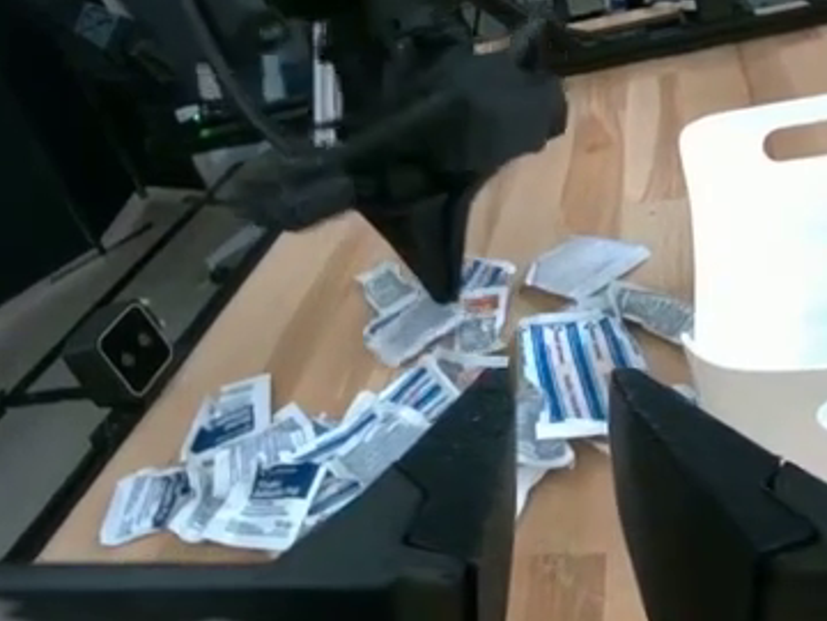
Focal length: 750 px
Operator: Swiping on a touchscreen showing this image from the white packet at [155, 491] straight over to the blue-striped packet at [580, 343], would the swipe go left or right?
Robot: Right.
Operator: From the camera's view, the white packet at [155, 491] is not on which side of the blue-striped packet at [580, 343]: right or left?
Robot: Right.
